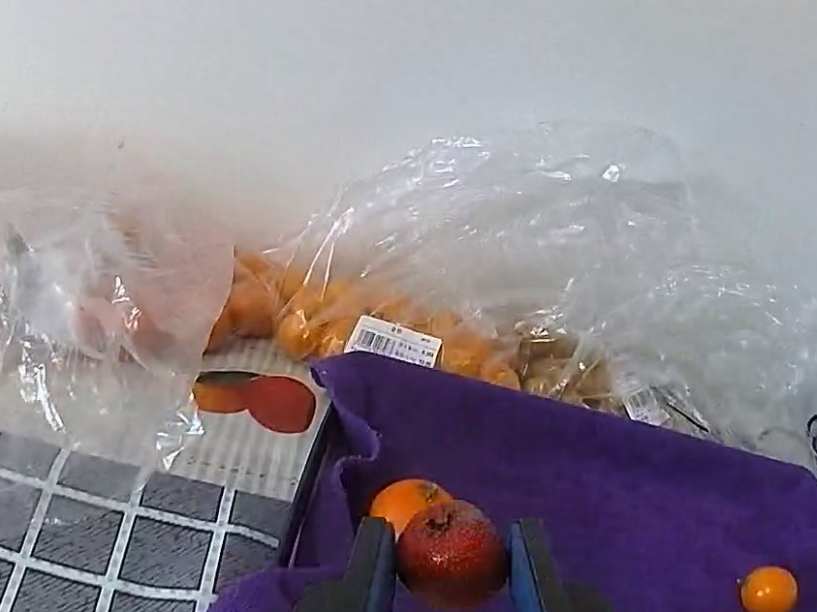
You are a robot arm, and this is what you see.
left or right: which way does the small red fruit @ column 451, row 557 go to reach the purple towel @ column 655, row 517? Right
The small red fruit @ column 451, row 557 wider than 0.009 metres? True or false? True
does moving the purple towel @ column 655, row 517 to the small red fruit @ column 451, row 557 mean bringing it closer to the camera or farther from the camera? Closer
